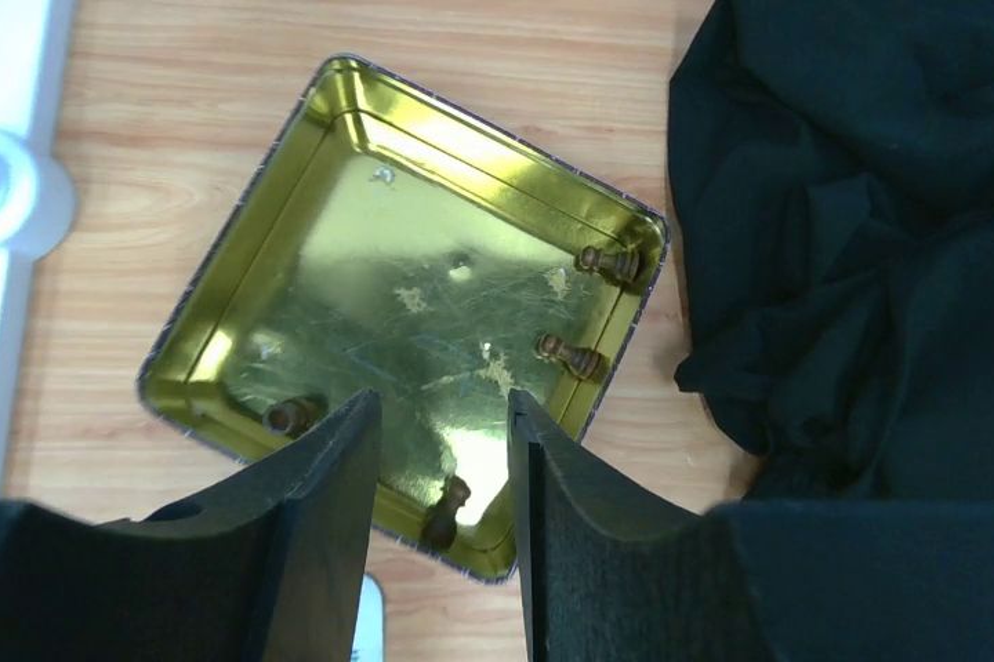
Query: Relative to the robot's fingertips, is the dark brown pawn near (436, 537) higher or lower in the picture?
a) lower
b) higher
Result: a)
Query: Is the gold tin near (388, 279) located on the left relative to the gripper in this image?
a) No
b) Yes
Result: b)
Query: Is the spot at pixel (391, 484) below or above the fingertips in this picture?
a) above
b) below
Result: b)
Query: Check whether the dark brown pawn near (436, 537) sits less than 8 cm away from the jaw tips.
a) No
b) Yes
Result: a)
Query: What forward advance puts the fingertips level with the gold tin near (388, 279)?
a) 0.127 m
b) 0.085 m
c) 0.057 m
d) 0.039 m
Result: a)
